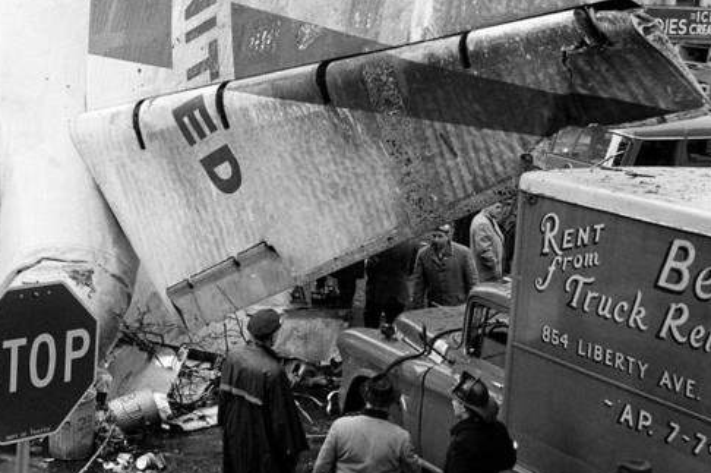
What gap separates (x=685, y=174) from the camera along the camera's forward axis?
768 centimetres

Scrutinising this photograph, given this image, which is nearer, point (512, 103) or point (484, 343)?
point (512, 103)

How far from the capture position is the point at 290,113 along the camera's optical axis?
7.11 meters

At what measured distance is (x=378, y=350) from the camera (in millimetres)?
9232

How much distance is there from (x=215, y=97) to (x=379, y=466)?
93.8 inches

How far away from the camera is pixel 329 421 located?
33.6 ft

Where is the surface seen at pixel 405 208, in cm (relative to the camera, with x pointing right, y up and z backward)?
(28, 16, -703)

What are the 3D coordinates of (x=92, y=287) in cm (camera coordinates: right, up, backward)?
(-172, -34, -798)

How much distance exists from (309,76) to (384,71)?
476mm

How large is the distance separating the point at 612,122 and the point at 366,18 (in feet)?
4.85

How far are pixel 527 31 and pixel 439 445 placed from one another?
11.0ft

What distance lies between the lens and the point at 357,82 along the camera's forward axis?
686cm

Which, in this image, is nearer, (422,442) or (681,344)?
(681,344)

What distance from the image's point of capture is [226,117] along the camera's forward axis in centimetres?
737

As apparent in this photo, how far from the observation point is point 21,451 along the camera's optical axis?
4934 millimetres

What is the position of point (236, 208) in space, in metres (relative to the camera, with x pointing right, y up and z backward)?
(-0.73, 0.17, -7.48)

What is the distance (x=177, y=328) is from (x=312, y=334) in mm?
3792

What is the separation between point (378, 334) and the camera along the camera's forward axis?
952 cm

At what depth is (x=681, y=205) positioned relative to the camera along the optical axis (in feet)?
21.6

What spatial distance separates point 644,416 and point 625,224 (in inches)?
40.8

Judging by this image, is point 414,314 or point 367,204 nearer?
point 367,204
